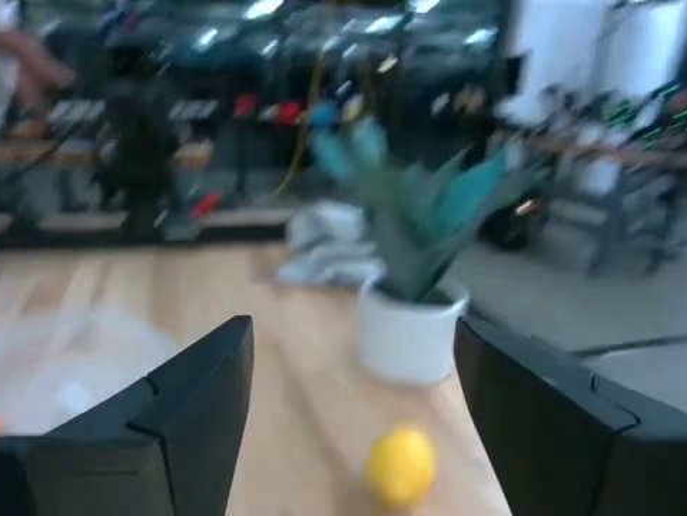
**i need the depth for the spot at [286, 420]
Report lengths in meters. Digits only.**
0.369

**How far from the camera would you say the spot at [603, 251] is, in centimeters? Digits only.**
306.4

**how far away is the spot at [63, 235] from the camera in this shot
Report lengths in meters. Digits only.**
0.660

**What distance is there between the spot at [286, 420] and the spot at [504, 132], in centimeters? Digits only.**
409.8

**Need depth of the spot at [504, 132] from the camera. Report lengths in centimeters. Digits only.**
402.3

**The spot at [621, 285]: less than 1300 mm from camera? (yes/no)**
No.

